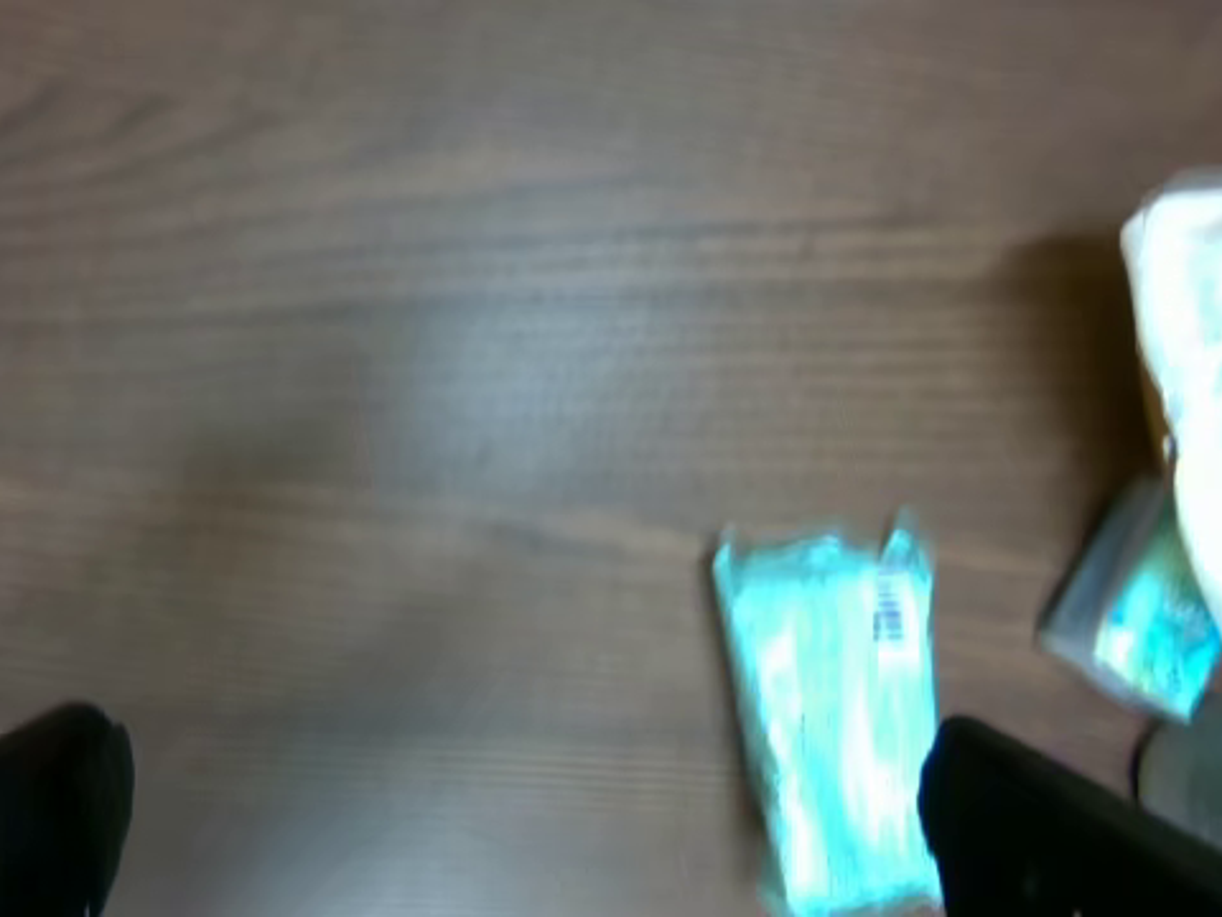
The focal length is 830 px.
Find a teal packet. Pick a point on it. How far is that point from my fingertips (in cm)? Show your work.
Where the fingertips would meet: at (505, 753), depth: about 9.5 cm
Teal packet: at (826, 599), depth: about 27.8 cm
Forward = object depth - fingertip depth = 27.8 - 9.5 = 18.3 cm
Right of the fingertips: about 10.6 cm
Down from the fingertips: about 1.3 cm
Straight-line distance = sqrt(forward^2 + right^2 + down^2) = sqrt(18.3^2 + 10.6^2 + 1.3^2) = 21.2 cm
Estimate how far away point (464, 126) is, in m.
0.277
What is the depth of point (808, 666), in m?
0.273
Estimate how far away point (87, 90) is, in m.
0.258
